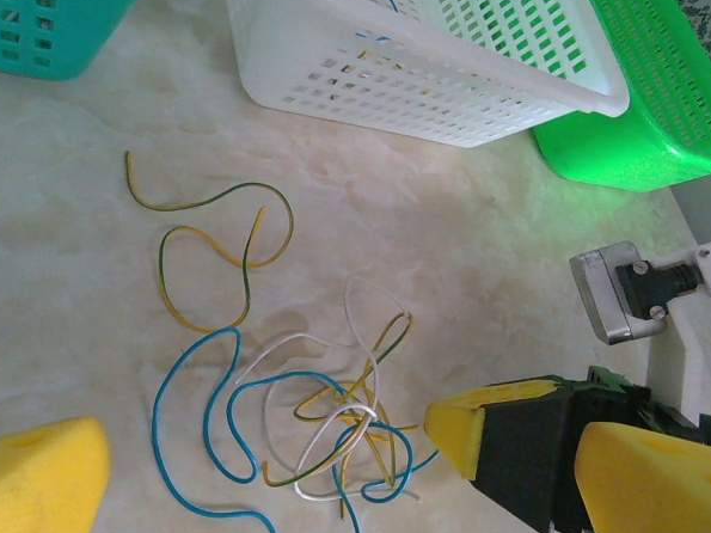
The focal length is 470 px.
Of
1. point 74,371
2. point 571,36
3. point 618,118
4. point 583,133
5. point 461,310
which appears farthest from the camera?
point 583,133

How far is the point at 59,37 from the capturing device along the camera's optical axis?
0.571ft

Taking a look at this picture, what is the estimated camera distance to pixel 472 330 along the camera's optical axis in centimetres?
30.0

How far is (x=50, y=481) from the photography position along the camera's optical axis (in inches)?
2.96

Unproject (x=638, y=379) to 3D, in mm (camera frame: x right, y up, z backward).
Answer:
(232, -93, -390)

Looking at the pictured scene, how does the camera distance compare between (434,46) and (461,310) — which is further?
(461,310)

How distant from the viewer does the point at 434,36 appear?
19.6 cm

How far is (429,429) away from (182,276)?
13.9cm

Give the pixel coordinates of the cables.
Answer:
(323, 418)

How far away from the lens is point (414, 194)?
318 mm

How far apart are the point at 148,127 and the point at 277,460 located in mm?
168

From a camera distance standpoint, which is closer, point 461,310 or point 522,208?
point 461,310

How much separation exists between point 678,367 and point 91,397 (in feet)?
0.74

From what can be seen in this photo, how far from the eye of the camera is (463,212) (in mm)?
342

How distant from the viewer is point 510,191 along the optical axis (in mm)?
388

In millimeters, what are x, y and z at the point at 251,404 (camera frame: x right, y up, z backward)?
(-45, -60, -203)

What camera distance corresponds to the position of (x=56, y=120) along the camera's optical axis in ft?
0.66

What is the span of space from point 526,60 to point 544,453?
28.2cm
